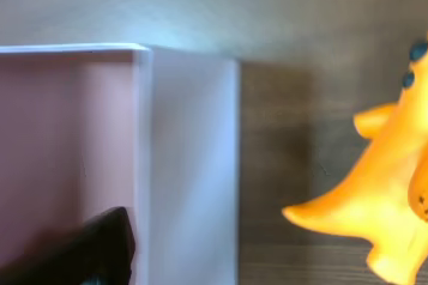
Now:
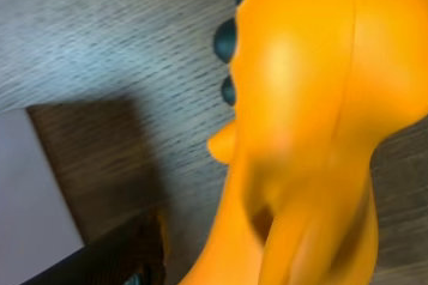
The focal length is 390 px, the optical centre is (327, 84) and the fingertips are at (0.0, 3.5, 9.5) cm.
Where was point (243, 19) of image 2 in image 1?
out of view
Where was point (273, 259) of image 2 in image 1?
[423, 171]
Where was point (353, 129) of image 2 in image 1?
out of view
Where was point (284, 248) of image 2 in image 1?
out of view
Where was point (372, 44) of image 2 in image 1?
out of view
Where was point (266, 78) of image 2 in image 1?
out of view
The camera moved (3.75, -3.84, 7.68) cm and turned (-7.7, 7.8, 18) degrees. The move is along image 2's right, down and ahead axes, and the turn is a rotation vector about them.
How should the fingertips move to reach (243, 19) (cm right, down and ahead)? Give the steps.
Same point in image 1: out of view, so can't triangulate
Depth by eye: about 10.8 cm
Right of the camera = (x - centre x) * depth / focal length = (243 - 327) * 10.8 / 390 = -2.3 cm
Down from the camera = (y - centre y) * depth / focal length = (19 - 84) * 10.8 / 390 = -1.8 cm
Offset = (right, down, depth) - fingertips = (-2.3, -1.8, 10.8) - (0.0, 3.5, 9.5) = (-2.3, -5.3, 1.3) cm
Between the fingers? no
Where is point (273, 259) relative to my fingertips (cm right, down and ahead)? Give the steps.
Same point in image 1: (423, 171)
Lens distortion: small
Without the rotation = (423, 171) rotated by (7.7, -7.8, -18) degrees = (381, 92)
Parallax in y = 92 - 259 = -167 px
Pixels from centre = 92 - 84 = 8 px
Depth = (focal length * move down - pixels from centre * move ahead) / parallax = (390 * (-3.84) - 8 * 7.68) / (-167) = (-1497.6 - 61.44) / (-167) = -1559.04 / (-167) = 9.3 cm
Right of the camera = (x - centre x) * depth / focal length = (273 - 327) * 9.3 / 390 = -1.3 cm
Down from the camera = (y - centre y) * depth / focal length = (259 - 84) * 9.3 / 390 = 4.2 cm
Offset = (right, down, depth) - fingertips = (-1.3, 4.2, 9.3) - (0.0, 3.5, 9.5) = (-1.3, 0.7, -0.2) cm
Between the fingers? yes
